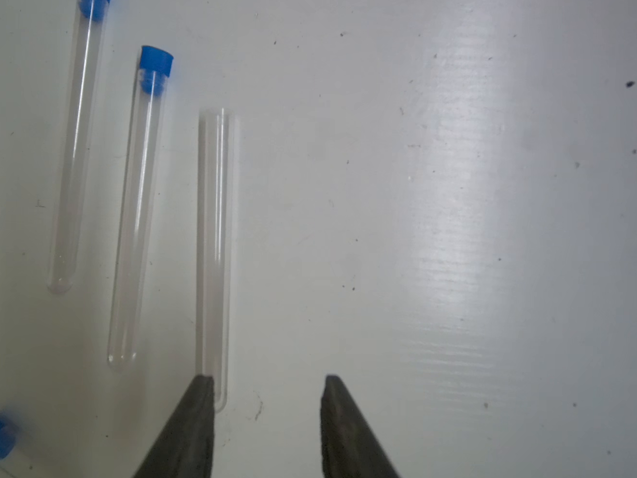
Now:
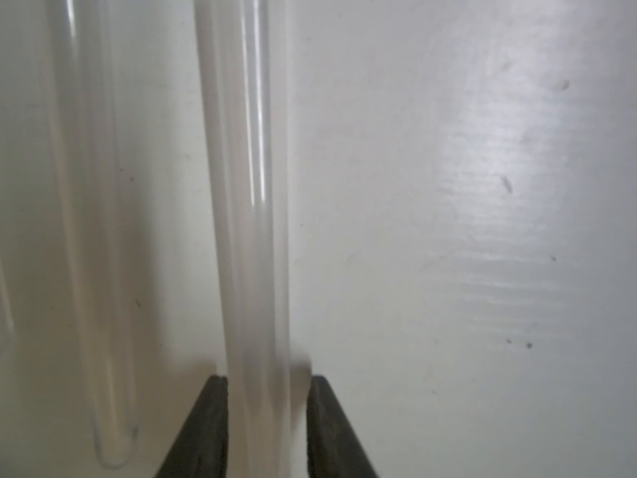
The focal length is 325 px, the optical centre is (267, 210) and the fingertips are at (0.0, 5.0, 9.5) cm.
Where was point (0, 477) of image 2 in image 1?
[22, 408]
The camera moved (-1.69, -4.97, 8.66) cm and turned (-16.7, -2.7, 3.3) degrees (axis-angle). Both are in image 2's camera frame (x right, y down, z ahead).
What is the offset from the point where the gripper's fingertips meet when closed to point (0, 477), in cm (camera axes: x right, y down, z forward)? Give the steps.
Match in image 1: (22, 408)
Lens distortion: small
Corrected for the turn = (22, 408) rotated by (16.7, 2.7, -3.3) degrees = (80, 302)
Shift in y = 302 - 477 = -175 px
Pixels from centre = 302 - 210 = 92 px
Depth = (focal length * move down - pixels from centre * move ahead) / shift = (325 * (-4.97) - 92 * 8.66) / (-175) = (-1615.25 - 796.72) / (-175) = -2411.97 / (-175) = 13.8 cm
Right of the camera ~ -11.4 cm
Down from the camera ~ 10.7 cm
From the fingertips = (right, down, depth) - fingertips = (-11.4, 10.7, 13.8) - (0.0, 5.0, 9.5) = (-11.4, 5.7, 4.3) cm
If I closed now, would that point be between the fingertips? no
